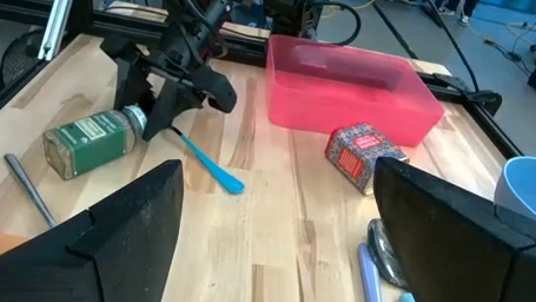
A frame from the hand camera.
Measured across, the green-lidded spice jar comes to 0.053 metres.
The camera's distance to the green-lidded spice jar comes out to 0.389 metres.
